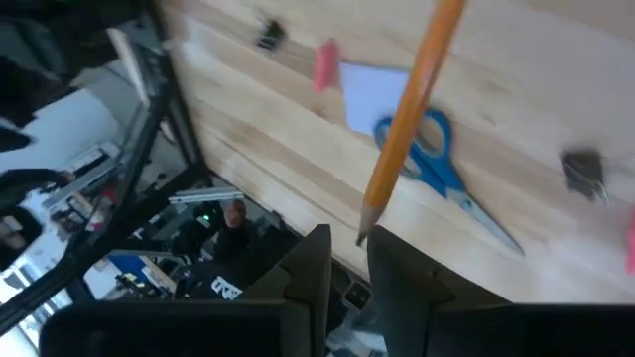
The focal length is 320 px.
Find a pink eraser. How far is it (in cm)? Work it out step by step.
Position in the image: (327, 50)
Opposite edges: (323, 89), (329, 40)
Size in pixels = sqrt((329 - 323)^2 + (89 - 40)^2) = 49 px
Physical size: about 4.8 cm
Depth = focal length * physical size / size in pixels = 320 * 4.8 / 49 = 31.3 cm
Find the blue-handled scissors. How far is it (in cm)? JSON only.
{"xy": [435, 173], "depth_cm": 30.7}
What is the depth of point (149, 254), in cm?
82.7
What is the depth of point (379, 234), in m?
0.096
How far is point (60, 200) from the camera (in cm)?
406.4
